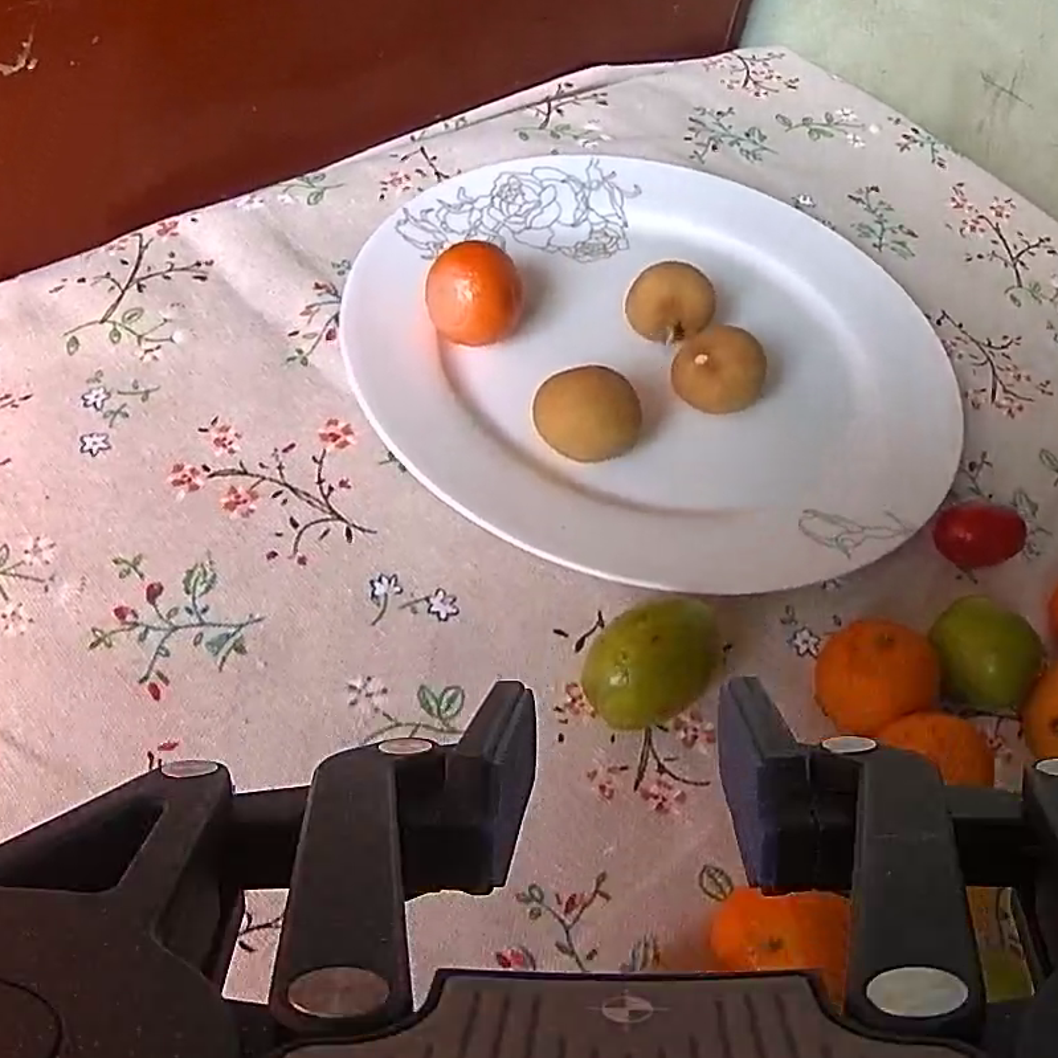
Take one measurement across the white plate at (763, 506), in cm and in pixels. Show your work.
Actual size ≈ 20.3 cm
Opposite edges: (348, 274), (955, 476)
Size in the image = √((955 - 348)² + (476 - 274)²) = 640 px
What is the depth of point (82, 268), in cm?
29.5
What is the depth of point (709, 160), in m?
0.415
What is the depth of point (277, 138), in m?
0.349
